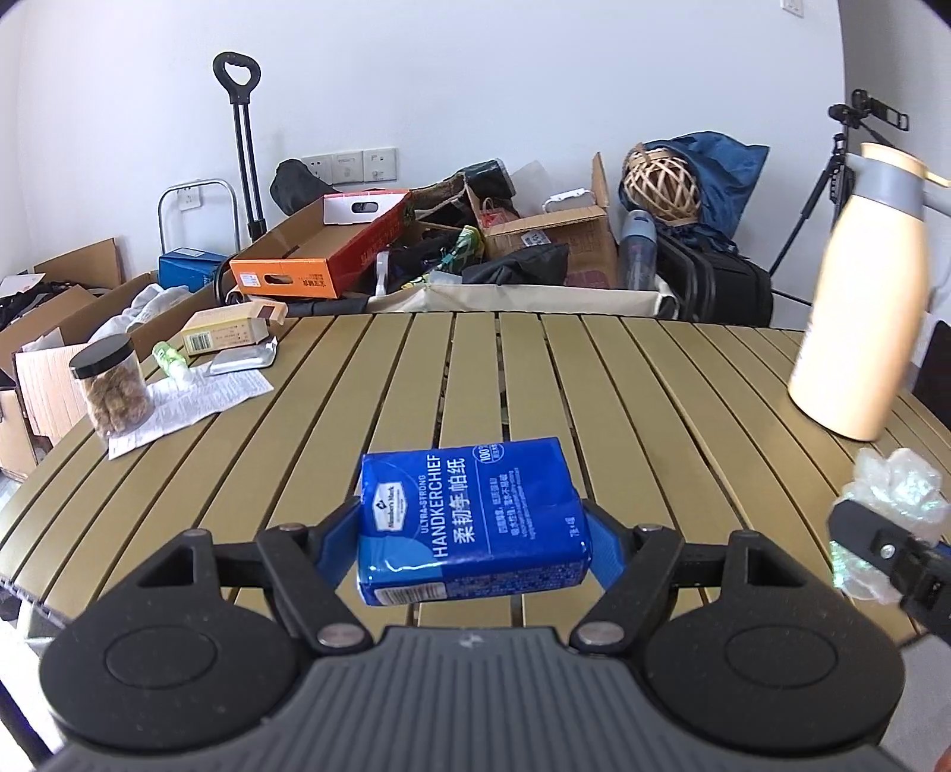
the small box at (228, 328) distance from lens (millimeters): 537
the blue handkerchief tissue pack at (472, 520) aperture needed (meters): 0.069
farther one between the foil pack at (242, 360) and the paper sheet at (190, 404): foil pack
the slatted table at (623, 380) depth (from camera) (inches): 18.3
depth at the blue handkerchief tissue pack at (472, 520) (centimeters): 13.0
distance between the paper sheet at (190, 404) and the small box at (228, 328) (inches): 5.8
